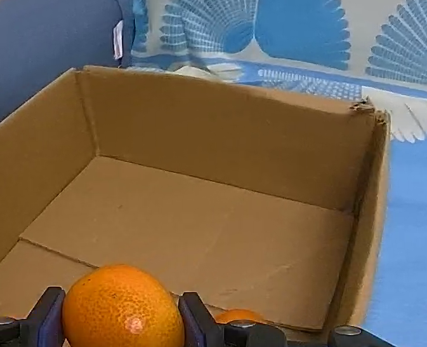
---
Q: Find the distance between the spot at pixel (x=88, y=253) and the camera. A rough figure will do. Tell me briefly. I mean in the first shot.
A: Roughly 0.37 meters from the viewpoint.
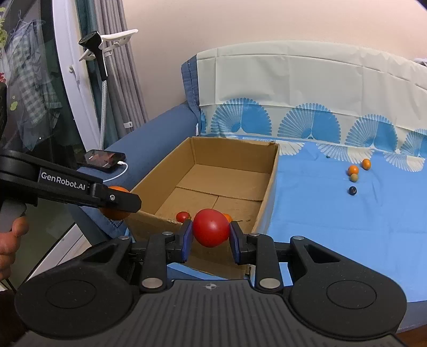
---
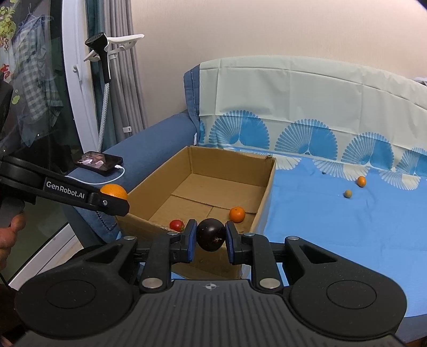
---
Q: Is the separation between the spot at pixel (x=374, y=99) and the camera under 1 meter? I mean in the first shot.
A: yes
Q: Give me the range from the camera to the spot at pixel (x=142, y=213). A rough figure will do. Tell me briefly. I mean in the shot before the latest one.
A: Roughly 0.35 meters from the viewpoint.
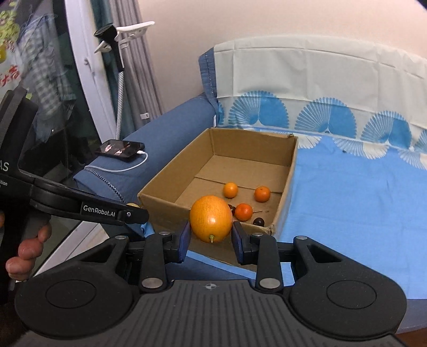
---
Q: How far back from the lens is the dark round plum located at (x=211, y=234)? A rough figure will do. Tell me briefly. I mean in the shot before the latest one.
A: Close to 0.12 meters.
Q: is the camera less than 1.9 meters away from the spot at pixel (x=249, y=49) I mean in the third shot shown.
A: yes
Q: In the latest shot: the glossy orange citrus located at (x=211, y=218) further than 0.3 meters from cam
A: no
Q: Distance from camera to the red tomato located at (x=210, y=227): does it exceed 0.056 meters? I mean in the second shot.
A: yes
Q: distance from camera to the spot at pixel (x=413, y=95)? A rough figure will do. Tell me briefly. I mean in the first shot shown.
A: Close to 0.56 meters.
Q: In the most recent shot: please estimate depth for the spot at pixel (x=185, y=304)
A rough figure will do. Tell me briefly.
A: The spot at pixel (x=185, y=304) sits about 0.05 meters away.
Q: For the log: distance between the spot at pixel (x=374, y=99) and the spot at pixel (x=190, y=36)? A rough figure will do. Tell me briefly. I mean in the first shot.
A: Estimated: 0.27 meters.
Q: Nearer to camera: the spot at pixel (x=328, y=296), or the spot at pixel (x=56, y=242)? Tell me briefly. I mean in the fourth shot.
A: The spot at pixel (x=328, y=296), I think.
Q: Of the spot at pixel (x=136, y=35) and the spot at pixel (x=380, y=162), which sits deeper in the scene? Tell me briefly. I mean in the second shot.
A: Farther: the spot at pixel (x=136, y=35)
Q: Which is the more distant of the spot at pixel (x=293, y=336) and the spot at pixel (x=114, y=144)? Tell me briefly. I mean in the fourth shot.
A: The spot at pixel (x=114, y=144), it's more distant.
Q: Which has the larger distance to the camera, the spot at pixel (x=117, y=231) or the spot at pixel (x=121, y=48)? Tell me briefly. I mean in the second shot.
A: The spot at pixel (x=121, y=48) lies farther out.
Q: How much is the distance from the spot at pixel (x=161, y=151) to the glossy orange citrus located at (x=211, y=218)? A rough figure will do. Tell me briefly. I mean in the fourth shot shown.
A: Around 0.47 meters.
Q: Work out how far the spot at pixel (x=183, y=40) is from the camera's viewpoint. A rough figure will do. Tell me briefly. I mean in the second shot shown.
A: 0.86 meters, roughly.
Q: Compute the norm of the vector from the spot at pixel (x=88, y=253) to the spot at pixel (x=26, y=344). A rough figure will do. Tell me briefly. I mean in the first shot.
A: Around 0.29 meters, point to point.
